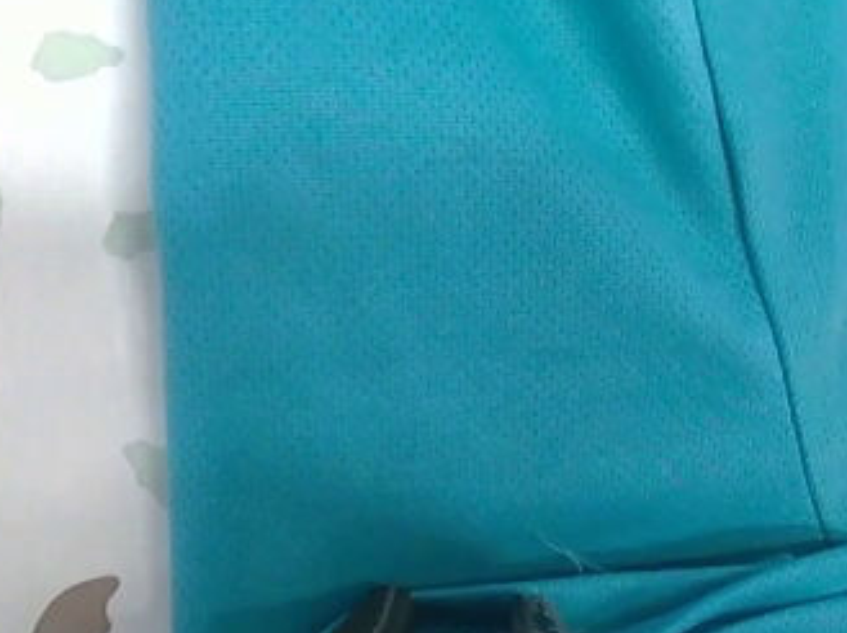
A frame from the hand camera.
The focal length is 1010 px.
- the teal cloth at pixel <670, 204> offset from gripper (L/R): Right by 1.3 inches
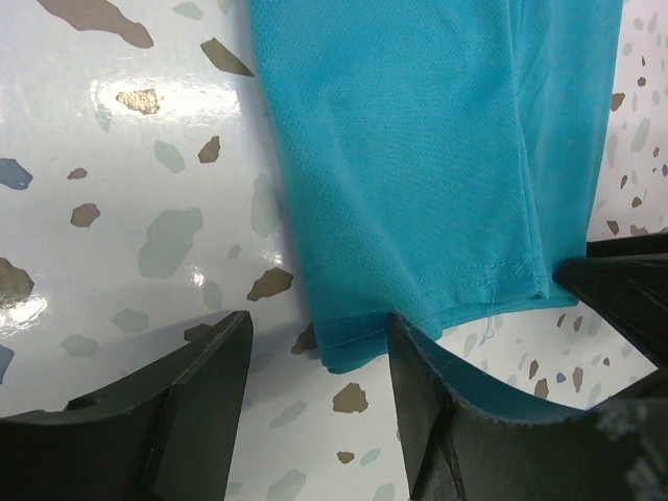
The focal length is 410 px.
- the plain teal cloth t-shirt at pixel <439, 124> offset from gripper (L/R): Right by 2.0 inches
